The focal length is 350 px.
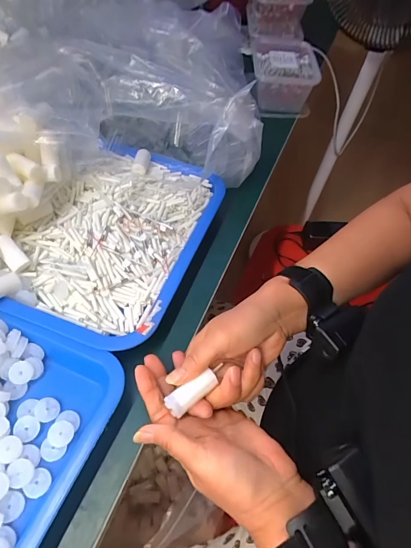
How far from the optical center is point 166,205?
45.4cm

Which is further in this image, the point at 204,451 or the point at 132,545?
the point at 132,545

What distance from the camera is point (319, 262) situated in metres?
0.367

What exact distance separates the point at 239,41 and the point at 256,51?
41 millimetres

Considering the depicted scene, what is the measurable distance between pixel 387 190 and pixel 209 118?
100.67 inches

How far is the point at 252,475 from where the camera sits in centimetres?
24.9

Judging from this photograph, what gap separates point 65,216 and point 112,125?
0.159 metres

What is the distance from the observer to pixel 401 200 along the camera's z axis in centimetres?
37.5

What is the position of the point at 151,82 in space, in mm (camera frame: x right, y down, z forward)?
(-68, -244, 441)

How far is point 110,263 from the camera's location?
0.412m

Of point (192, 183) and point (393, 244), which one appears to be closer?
point (393, 244)

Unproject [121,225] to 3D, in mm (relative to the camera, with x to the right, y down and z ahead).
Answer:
(-105, -61, 436)

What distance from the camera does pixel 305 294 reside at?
1.132ft

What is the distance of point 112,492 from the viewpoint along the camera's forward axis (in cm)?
29.1

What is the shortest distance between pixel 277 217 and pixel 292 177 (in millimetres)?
203

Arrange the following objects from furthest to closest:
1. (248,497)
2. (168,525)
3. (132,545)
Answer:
(132,545) > (168,525) > (248,497)

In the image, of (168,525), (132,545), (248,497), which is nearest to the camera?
(248,497)

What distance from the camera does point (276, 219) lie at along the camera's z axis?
5.016ft

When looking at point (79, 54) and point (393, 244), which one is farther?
point (79, 54)

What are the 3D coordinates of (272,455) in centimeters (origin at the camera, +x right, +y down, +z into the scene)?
(5.3, 14.4, 27.5)

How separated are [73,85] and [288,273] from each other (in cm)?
34.2

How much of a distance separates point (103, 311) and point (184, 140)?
297mm

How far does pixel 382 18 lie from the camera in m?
0.614
